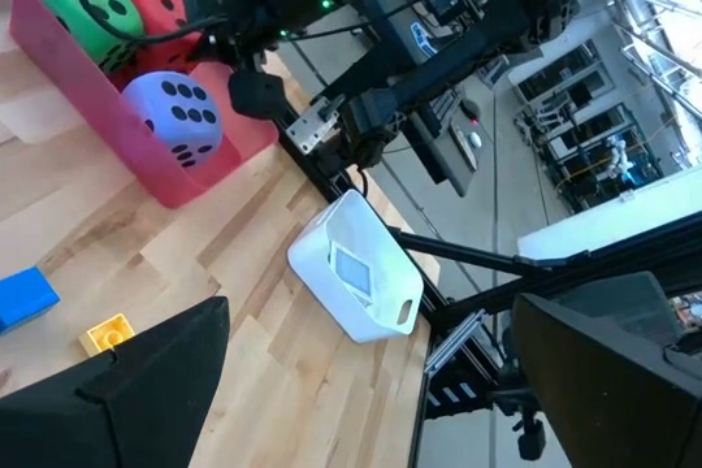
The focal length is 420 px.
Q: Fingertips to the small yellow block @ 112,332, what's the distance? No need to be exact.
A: 31 centimetres
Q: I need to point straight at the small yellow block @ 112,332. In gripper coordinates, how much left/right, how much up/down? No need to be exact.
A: left 19 centimetres, down 13 centimetres
